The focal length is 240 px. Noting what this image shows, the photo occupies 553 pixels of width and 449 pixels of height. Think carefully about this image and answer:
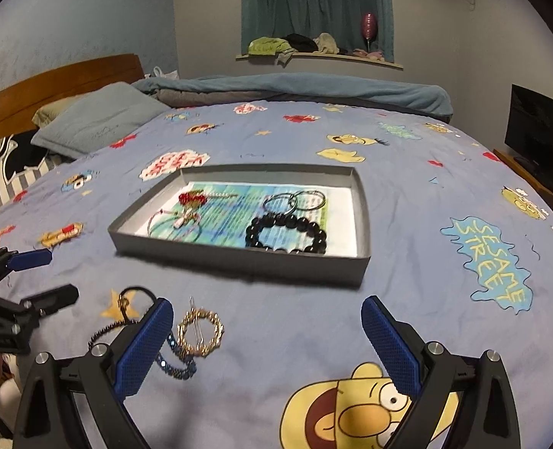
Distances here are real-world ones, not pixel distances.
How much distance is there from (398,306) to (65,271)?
1.266 feet

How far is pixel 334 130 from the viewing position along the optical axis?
62.0 cm

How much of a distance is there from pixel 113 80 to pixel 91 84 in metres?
0.21

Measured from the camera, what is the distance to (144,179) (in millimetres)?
431

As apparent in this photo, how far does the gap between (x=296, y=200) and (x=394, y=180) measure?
18.4 centimetres

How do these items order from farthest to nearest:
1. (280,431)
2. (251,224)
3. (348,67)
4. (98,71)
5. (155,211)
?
(348,67)
(98,71)
(155,211)
(251,224)
(280,431)

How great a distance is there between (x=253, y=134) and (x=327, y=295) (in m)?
0.54

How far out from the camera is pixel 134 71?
128.1 cm

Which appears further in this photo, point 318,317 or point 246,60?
point 246,60

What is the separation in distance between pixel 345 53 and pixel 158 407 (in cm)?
283.5

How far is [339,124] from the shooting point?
2.248 feet

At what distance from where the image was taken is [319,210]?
0.969 feet

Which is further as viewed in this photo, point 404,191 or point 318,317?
point 404,191

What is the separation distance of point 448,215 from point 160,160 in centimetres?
59.8

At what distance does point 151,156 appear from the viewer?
1.782 ft

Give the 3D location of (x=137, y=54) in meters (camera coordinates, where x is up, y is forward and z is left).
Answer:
(1.442, 1.304, 1.117)

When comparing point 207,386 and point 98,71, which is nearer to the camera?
point 207,386

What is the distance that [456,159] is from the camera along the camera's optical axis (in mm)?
462

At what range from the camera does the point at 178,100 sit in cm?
111.1

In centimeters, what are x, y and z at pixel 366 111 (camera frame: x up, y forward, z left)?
(50.2, 90.2, -40.2)

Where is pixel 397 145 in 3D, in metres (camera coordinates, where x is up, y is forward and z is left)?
(0.205, 0.523, -0.310)

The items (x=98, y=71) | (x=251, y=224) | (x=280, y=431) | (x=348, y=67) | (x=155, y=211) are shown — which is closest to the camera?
(x=280, y=431)

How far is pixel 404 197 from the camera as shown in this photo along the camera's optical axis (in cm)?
31.4
